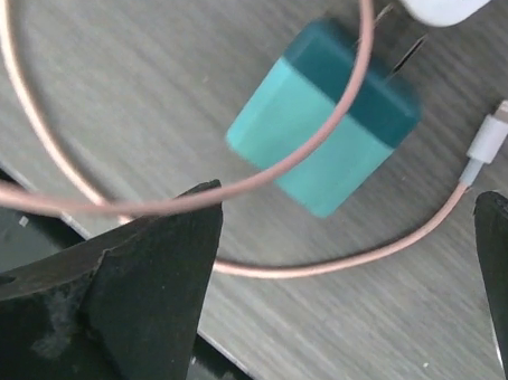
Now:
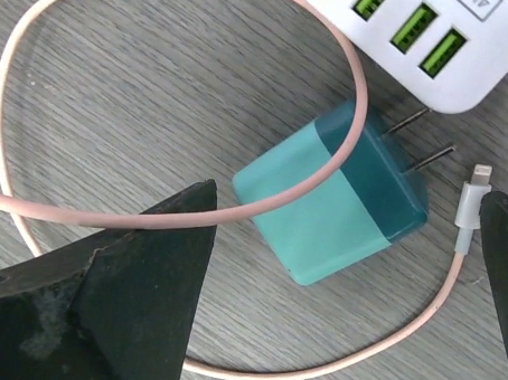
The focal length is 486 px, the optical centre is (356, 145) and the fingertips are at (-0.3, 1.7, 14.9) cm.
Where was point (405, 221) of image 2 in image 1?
[400, 125]
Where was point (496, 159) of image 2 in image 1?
[506, 67]
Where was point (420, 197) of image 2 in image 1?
[410, 98]
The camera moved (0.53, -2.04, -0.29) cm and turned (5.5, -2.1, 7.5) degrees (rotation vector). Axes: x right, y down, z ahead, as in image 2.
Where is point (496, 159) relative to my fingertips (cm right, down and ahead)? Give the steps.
In image 1: (506, 67)
Lens distortion: small
Without the rotation = (506, 67) rotated by (-5.5, 2.1, -7.5) degrees = (515, 94)
Disparity in y = 94 - 159 = -65 px
Pixels from centre = 94 - 145 = -51 px
Depth = (focal length * move down - pixels from centre * move ahead) / disparity = (486 * (-2.04) - (-51) * (-0.29)) / (-65) = (-991.44 - 14.79) / (-65) = -1006.23 / (-65) = 15.5 cm
Right of the camera = (x - centre x) * depth / focal length = (496 - 356) * 15.5 / 486 = 4.5 cm
Down from the camera = (y - centre y) * depth / focal length = (159 - 145) * 15.5 / 486 = 0.4 cm
From the fingertips = (right, down, depth) - fingertips = (4.5, 0.4, 15.5) - (-0.3, 1.7, 14.9) = (4.8, -1.3, 0.6) cm
Would the fingertips close on that exact spot? maybe
